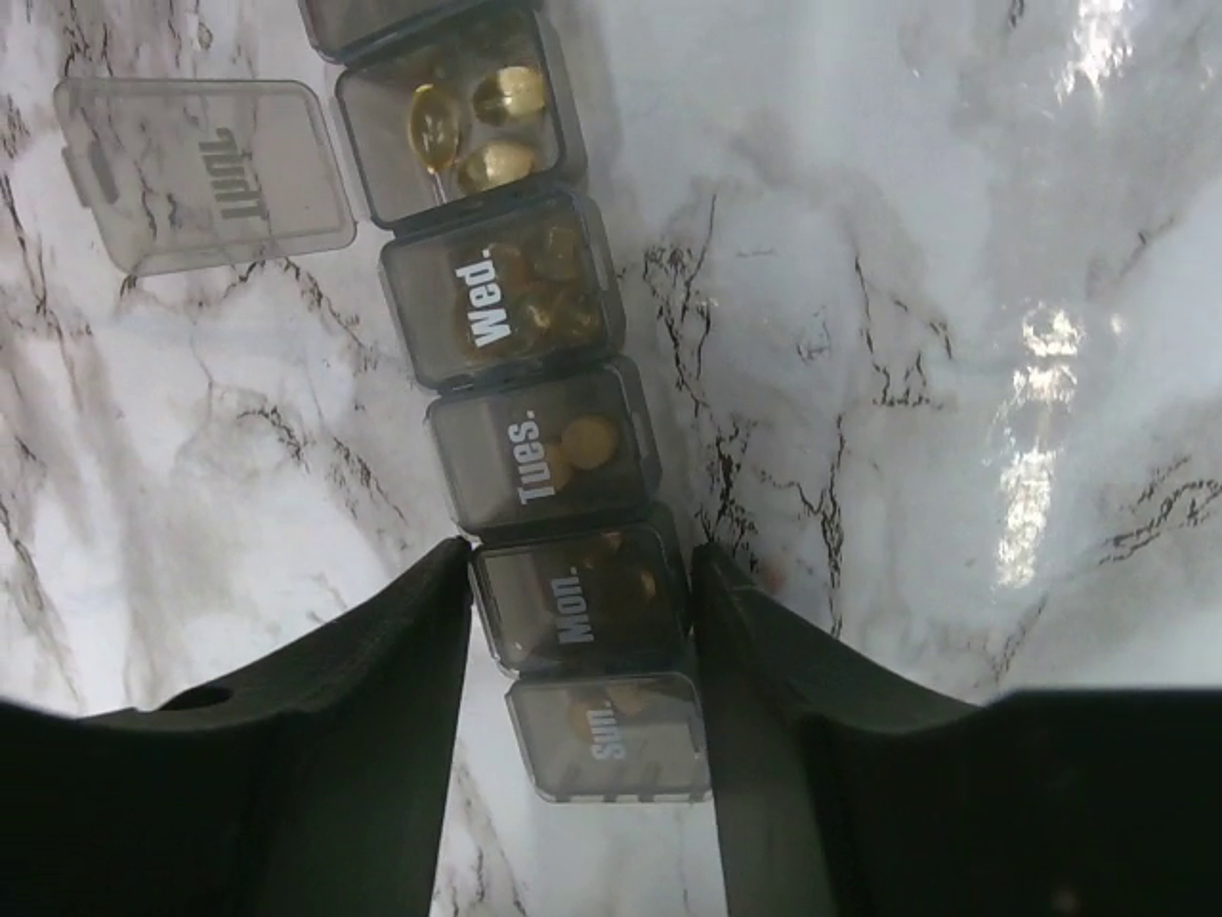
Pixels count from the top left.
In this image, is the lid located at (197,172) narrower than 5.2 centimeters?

Yes

